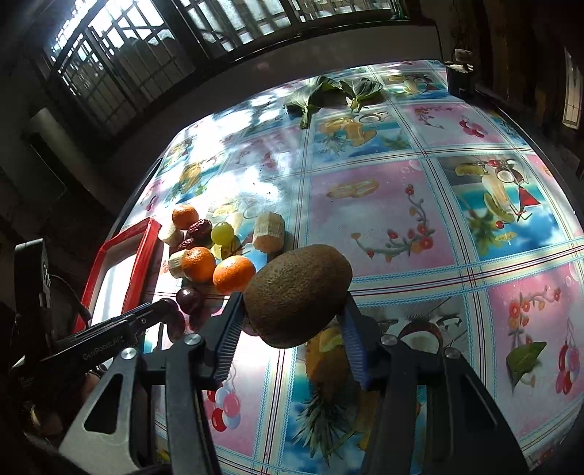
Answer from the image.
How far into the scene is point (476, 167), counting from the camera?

16.6 centimeters, roughly.

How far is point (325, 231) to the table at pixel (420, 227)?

~8.3 centimeters

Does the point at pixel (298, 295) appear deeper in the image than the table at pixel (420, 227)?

nope

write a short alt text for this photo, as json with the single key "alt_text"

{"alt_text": "a black gripper holding a brown oval object above a table with a colorful cloth and a cluster of fruit-like items"}

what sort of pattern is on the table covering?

fruit pictures in a checked grid

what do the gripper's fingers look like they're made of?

they look like they're made of black plastic.

